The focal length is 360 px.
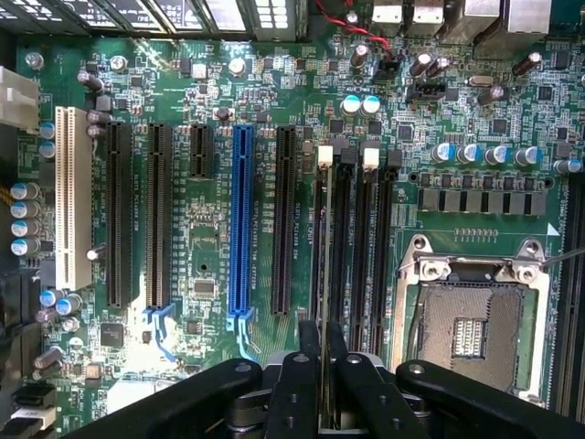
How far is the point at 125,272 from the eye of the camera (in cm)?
17.7

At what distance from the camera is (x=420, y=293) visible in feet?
0.582

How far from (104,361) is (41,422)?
0.134ft

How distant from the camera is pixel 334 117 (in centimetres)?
17.4

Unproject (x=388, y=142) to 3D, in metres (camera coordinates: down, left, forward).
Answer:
(-0.040, -0.047, 0.174)

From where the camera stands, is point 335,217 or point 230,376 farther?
point 335,217

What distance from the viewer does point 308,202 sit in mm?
177

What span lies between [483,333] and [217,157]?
0.159 m

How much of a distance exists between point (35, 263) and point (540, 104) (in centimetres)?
26.2

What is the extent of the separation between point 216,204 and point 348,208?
6.5cm

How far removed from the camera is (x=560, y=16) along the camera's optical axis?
0.162 meters

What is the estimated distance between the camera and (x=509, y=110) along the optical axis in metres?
0.172

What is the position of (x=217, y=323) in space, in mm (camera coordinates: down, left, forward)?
(51, 38, 183)

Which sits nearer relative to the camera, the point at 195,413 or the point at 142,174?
the point at 195,413

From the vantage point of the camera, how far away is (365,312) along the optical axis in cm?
17.8

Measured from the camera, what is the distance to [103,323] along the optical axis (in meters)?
0.183

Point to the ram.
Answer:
(324, 273)
